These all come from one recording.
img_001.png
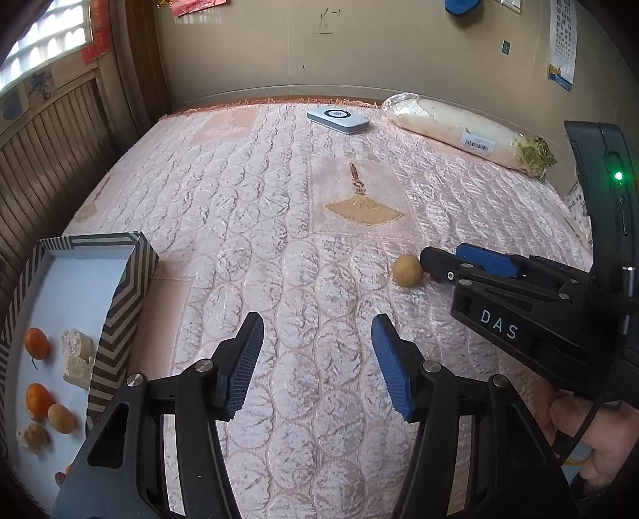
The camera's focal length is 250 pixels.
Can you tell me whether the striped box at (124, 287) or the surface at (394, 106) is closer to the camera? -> Of the two, the striped box at (124, 287) and the surface at (394, 106), the one nearest the camera is the striped box at (124, 287).
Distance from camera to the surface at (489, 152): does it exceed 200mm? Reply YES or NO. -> YES
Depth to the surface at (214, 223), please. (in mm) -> Relative to the camera, the surface at (214, 223) sits at a depth of 216mm.
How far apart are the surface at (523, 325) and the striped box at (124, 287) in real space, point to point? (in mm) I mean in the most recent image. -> The vector from the surface at (523, 325) to the striped box at (124, 287) has a length of 231mm.
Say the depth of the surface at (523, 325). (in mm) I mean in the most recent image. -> Along the camera's viewing axis, the surface at (523, 325) is 69mm out.
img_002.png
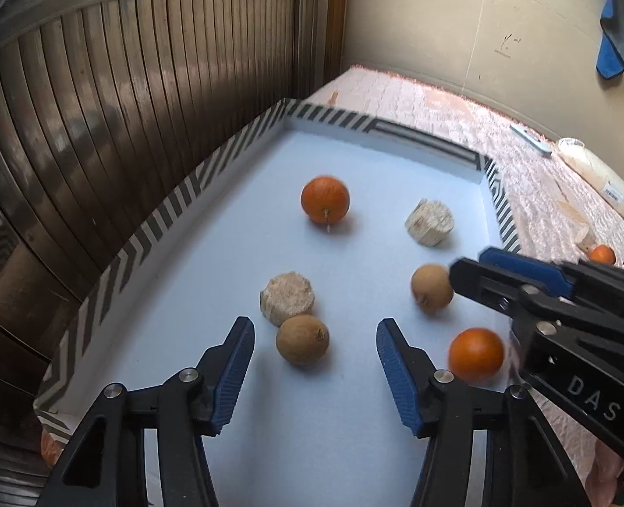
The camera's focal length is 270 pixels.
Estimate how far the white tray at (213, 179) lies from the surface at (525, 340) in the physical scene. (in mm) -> Measured in 3D, the distance from the surface at (525, 340) to the white tray at (213, 179) is 203mm.
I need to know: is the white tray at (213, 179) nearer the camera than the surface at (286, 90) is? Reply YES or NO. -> YES
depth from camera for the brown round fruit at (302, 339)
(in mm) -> From the viewpoint of this photo, the brown round fruit at (302, 339) is 115mm away.
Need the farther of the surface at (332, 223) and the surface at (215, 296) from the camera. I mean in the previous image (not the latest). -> In terms of distance to the camera, between the surface at (332, 223) and the surface at (215, 296) the larger belongs to the surface at (332, 223).
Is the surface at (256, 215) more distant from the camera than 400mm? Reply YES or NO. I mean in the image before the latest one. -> NO
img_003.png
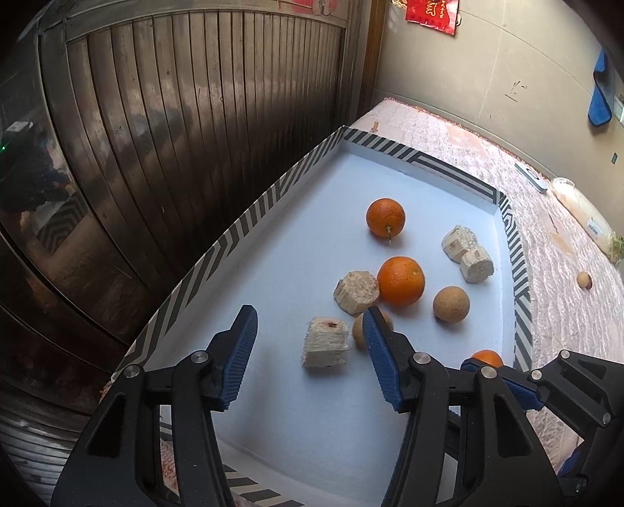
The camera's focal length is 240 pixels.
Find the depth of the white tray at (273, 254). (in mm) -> The camera is separated from the white tray at (273, 254) by 180mm.
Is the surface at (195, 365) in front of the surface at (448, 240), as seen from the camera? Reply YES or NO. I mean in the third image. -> YES
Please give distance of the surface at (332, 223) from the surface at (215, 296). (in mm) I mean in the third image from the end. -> Straight-line distance, the surface at (332, 223) to the surface at (215, 296): 119mm.
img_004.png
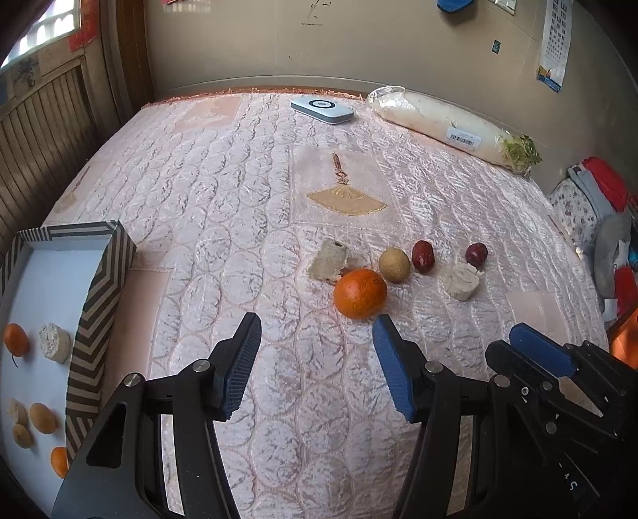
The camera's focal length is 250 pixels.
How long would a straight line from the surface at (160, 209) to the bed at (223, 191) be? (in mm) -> The segment joining the surface at (160, 209) and the bed at (223, 191) has a length of 68mm.
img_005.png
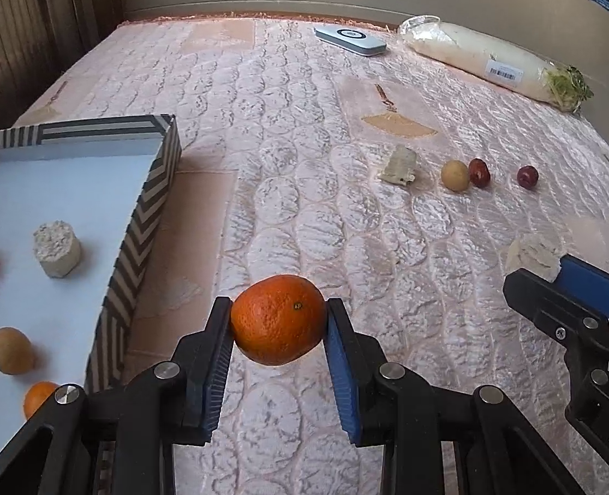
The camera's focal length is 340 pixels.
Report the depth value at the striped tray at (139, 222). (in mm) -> From the viewpoint of this photo, the striped tray at (139, 222) is 161mm away.
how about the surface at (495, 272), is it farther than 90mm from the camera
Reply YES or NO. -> YES
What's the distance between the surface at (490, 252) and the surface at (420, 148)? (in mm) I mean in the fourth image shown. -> As the crow flies, the surface at (490, 252) to the surface at (420, 148) is 188mm.
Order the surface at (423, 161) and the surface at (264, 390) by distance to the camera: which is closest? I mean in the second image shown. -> Between the surface at (423, 161) and the surface at (264, 390), the one more in the foreground is the surface at (264, 390).
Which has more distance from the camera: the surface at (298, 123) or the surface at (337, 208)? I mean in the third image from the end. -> Between the surface at (337, 208) and the surface at (298, 123), the object deeper in the scene is the surface at (298, 123).
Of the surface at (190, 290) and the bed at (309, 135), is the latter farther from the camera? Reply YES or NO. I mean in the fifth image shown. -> YES
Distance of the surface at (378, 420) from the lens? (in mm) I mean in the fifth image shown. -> The surface at (378, 420) is at a depth of 71mm.
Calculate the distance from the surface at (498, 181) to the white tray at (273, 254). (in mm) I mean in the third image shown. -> The real-world distance between the surface at (498, 181) and the white tray at (273, 254) is approximately 398mm.
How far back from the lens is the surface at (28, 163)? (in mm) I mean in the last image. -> From where the picture was taken, the surface at (28, 163) is about 216mm away.
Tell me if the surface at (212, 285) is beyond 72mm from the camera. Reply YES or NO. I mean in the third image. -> YES
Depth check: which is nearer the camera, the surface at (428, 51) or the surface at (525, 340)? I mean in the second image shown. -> The surface at (428, 51) and the surface at (525, 340) differ in depth, and the closer of them is the surface at (525, 340).
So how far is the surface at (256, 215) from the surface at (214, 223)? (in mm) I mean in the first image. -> The vector from the surface at (256, 215) to the surface at (214, 223) has a length of 41mm.
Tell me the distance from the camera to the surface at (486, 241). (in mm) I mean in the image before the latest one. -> From where the picture was taken, the surface at (486, 241) is about 218mm away.
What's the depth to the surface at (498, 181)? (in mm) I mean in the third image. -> In camera coordinates, the surface at (498, 181) has a depth of 306mm.
